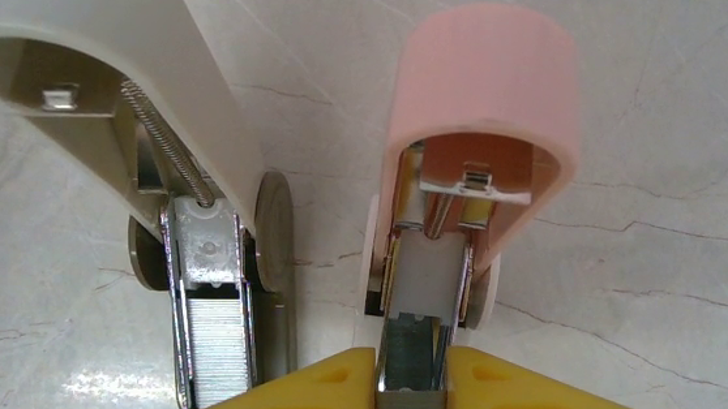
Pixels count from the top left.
Input: vertical offset, wrist-cam image, gripper line to the pink stapler at (483, 119)
Answer in mm. Roughly is fine.
Output: Up: 56 millimetres.
Input: Give the lateral move that would center the gripper on the pink stapler at (483, 119). Answer in mm. Roughly is fine.
Output: Right: 7 millimetres.
